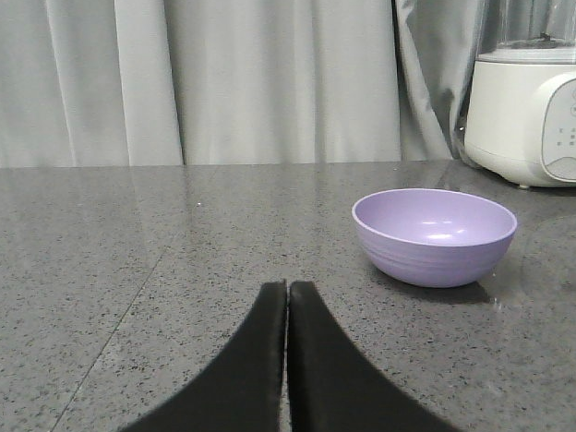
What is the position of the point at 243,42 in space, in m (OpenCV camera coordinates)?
(-0.072, -0.281, 0.735)

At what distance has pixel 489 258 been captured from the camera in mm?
350

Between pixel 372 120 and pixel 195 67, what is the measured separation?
310 mm

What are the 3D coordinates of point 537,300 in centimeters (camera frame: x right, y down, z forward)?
(19.7, 6.7, 36.5)

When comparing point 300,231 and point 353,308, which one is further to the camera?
point 300,231

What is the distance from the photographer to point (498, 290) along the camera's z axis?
1.255 feet

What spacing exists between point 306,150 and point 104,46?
0.372 metres

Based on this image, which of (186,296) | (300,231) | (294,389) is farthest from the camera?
(300,231)

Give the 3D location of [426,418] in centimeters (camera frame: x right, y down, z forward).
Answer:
(1.9, 2.8, 6.4)

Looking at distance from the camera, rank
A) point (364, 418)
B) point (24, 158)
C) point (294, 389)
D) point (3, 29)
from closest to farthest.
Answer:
1. point (364, 418)
2. point (294, 389)
3. point (3, 29)
4. point (24, 158)

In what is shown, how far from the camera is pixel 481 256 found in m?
0.344

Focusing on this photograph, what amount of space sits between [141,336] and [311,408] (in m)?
0.295

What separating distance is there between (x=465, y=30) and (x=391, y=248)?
1.769 feet

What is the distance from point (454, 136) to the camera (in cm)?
77.9

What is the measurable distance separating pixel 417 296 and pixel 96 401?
244 millimetres

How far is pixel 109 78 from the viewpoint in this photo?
0.758 meters

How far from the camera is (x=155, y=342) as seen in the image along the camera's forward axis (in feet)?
1.076

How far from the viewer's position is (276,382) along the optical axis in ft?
0.244

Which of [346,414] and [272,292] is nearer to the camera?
[346,414]

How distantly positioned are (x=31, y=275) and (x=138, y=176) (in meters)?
0.324

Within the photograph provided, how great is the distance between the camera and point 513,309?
35.5 centimetres

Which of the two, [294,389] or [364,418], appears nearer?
[364,418]

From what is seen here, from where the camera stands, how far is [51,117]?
784mm
